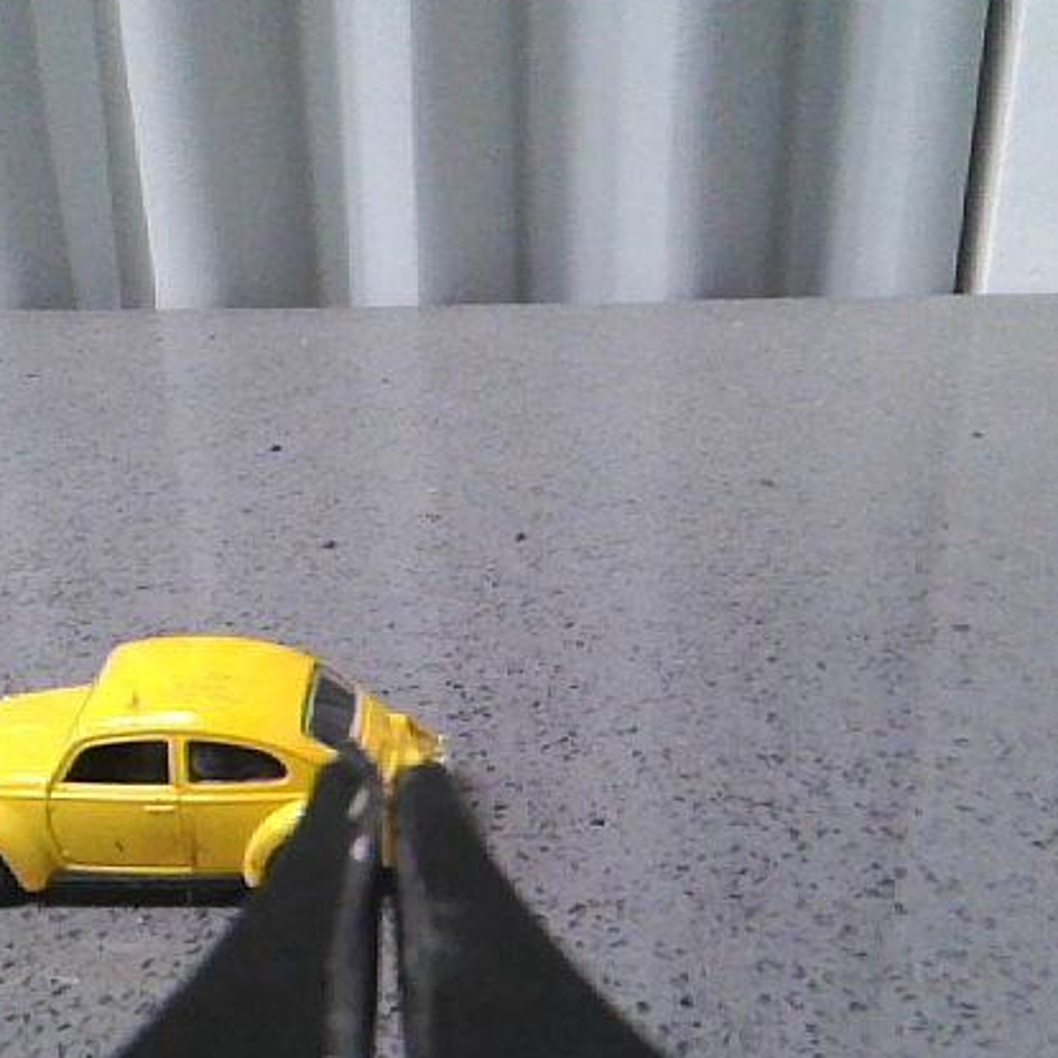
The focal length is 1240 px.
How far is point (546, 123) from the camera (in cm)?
64.0
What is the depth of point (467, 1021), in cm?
7.2
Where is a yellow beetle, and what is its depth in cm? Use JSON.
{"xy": [164, 768], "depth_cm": 23.4}
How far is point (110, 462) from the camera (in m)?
0.468
